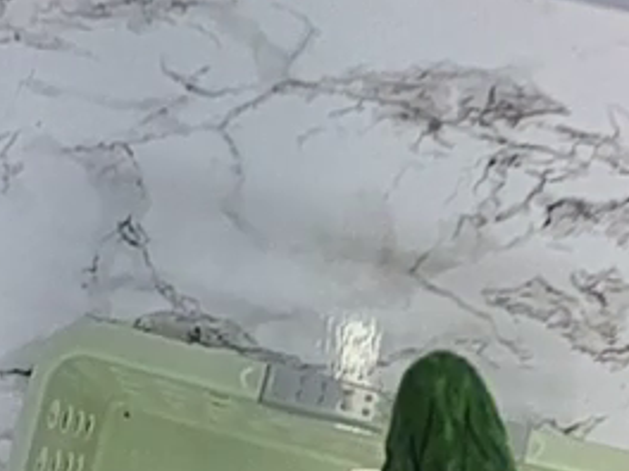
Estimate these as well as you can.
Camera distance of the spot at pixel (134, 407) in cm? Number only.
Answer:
29.7
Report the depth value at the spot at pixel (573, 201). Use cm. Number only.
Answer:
34.7
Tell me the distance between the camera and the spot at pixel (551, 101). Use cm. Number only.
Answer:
36.2
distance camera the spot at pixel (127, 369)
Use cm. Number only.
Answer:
23.1
